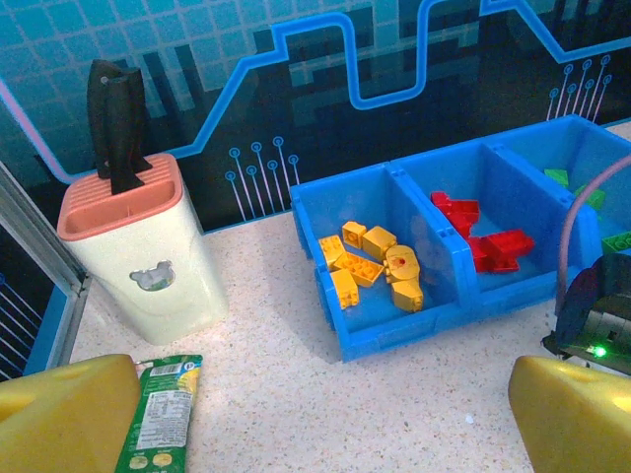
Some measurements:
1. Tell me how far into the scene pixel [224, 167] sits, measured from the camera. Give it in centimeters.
63.8 centimeters
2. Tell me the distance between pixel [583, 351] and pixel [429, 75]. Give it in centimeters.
51.8 centimeters
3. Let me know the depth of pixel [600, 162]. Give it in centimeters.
54.8 centimeters
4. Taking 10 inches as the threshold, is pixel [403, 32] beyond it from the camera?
yes
